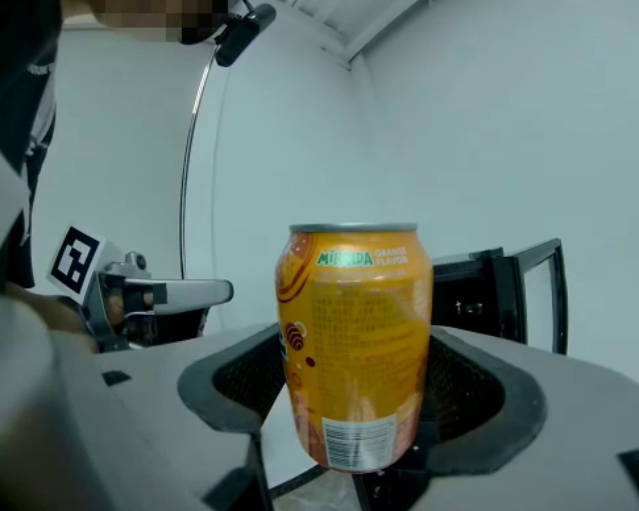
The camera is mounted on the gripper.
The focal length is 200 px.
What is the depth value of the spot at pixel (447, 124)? Depth: 0.845 m.
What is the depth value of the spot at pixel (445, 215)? Depth: 0.946 m.
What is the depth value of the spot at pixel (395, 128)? Depth: 1.114 m.
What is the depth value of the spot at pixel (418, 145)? Depth: 1.013 m.
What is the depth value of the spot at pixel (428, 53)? Depth: 0.803 m.
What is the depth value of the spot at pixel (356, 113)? Depth: 1.299 m.
